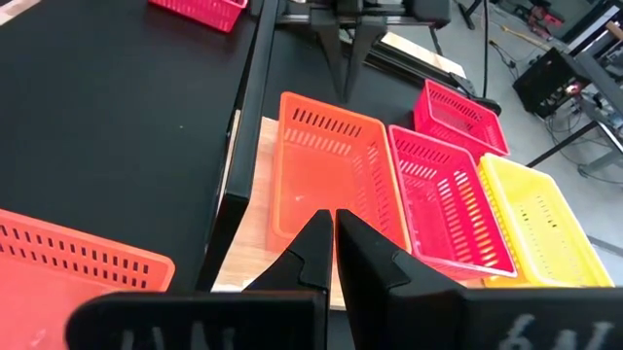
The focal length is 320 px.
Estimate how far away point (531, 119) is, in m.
3.148
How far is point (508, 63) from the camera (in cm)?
382.5
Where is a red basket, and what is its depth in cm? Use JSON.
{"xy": [458, 241], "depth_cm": 35.2}
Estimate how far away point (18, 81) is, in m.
0.320
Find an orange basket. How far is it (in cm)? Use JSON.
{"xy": [65, 266], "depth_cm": 23.3}
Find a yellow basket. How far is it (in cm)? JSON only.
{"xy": [555, 256], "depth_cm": 36.0}
